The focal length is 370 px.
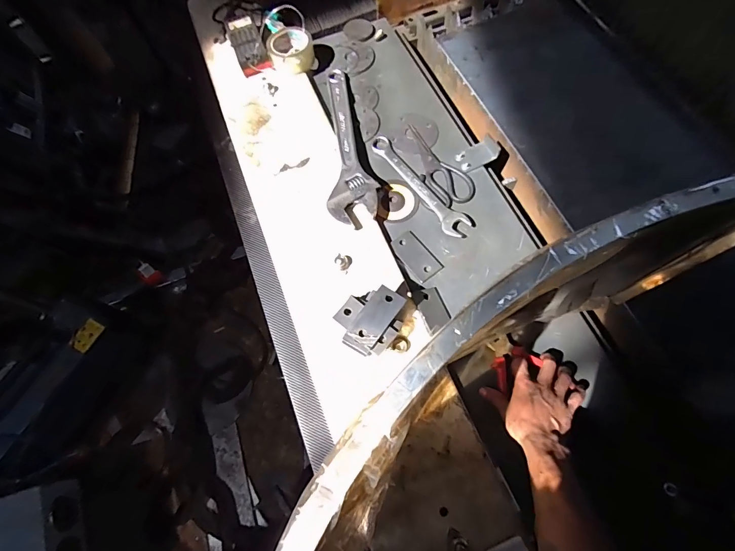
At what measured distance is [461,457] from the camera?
0.551 metres

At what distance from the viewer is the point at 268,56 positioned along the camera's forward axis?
0.831 meters

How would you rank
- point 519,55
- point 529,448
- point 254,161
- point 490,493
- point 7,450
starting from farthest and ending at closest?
point 7,450
point 519,55
point 254,161
point 490,493
point 529,448

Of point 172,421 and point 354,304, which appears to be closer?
point 354,304

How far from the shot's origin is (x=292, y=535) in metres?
0.202

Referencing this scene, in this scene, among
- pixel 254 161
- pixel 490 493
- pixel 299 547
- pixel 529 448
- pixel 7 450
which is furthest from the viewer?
pixel 7 450

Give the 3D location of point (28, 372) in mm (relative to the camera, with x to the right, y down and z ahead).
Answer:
(-1050, 300, 1153)

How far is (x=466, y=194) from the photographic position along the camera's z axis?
2.412 feet

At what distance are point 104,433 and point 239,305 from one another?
615mm

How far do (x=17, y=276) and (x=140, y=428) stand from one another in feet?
2.193

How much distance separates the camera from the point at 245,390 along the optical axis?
138.6cm

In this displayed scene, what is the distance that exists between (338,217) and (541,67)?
63.6 centimetres

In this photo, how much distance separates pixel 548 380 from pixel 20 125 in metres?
2.143

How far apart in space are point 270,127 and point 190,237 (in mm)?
944

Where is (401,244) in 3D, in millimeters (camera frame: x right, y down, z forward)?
(66, -60, 708)

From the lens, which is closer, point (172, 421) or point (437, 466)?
point (437, 466)

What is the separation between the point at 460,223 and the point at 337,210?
0.780 ft

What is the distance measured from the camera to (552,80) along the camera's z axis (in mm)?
882

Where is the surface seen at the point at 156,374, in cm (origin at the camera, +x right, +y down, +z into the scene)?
(-78.7, 36.8, 138.6)

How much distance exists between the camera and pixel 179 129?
6.104ft

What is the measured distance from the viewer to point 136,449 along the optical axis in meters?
1.317

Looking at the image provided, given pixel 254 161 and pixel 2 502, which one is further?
pixel 2 502

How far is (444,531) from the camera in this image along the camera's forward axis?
1.710 ft
